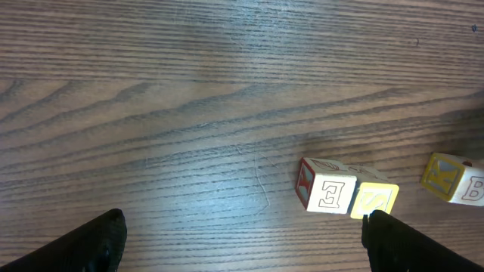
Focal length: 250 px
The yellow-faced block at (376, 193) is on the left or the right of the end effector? It's right for the yellow-faced block at (376, 193).
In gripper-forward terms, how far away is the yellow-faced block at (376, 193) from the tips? Looks like 6.6 centimetres.
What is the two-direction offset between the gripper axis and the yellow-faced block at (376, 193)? Shift 9.5 centimetres to the right and 4.0 centimetres down.
